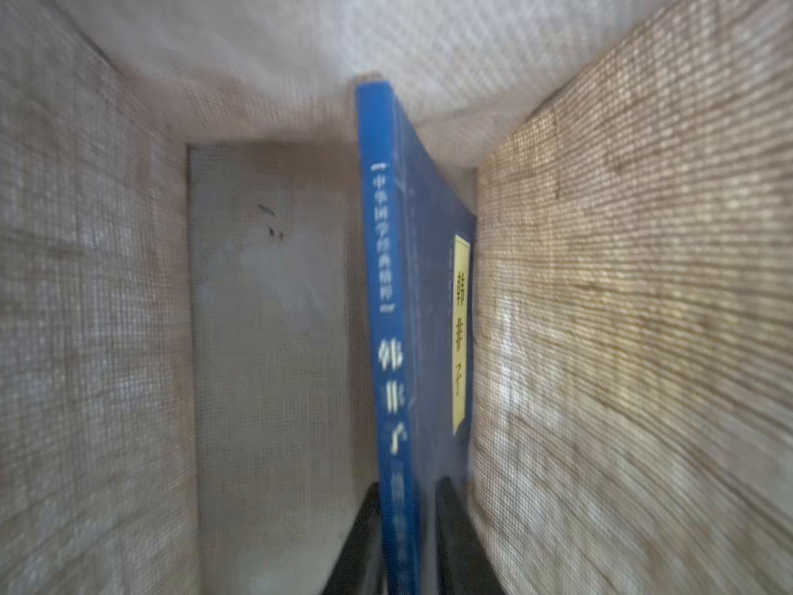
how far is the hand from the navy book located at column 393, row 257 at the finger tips Roughly 6.6 cm
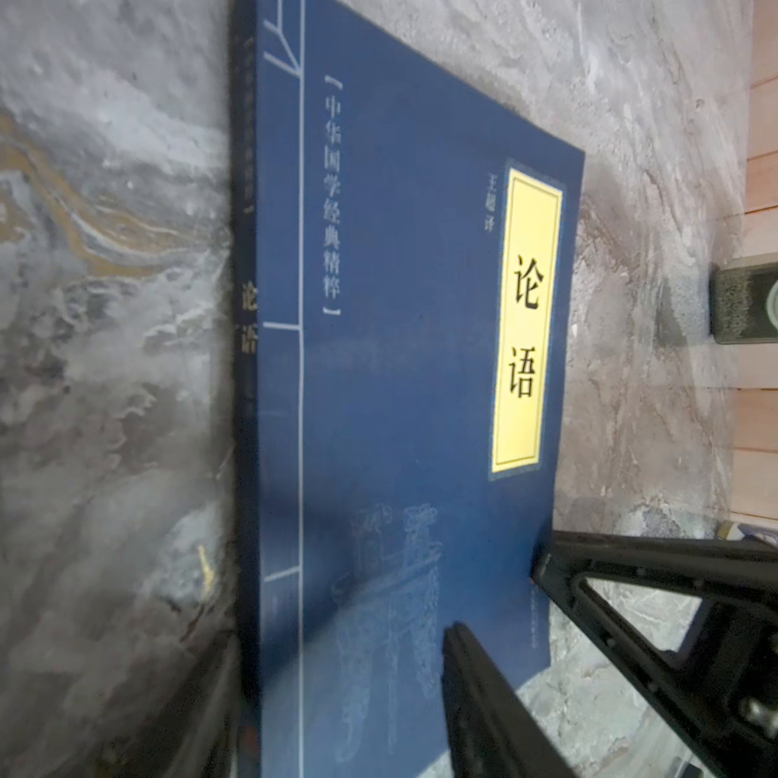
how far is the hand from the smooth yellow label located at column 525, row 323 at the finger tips Roughly 11.1 cm
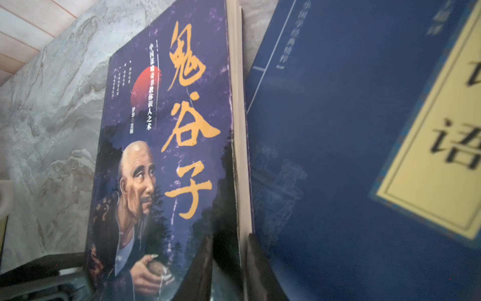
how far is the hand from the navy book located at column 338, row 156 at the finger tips Roughly 7.2 cm
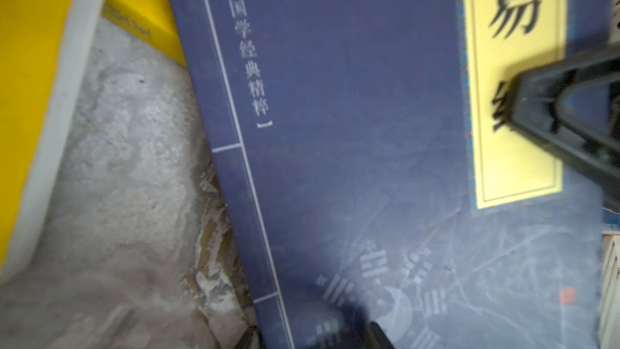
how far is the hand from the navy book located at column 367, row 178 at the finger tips Roughly 5.9 cm
